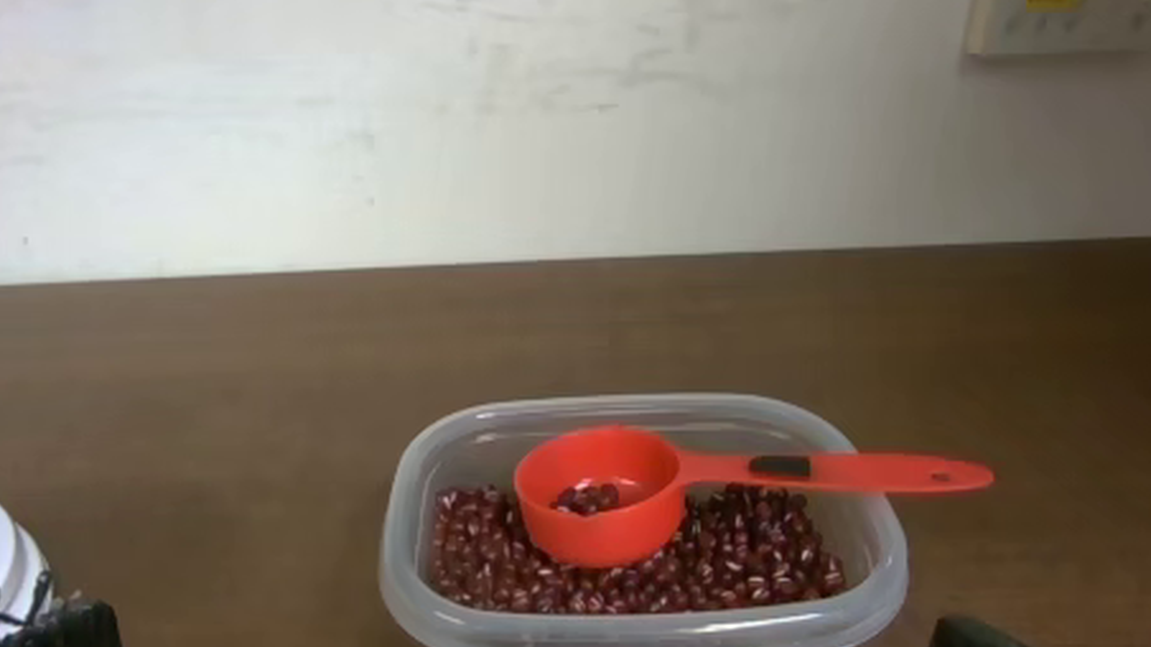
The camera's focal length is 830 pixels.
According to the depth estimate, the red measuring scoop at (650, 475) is 30.0 centimetres from the camera.
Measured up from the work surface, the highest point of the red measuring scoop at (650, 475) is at 8.4 centimetres.
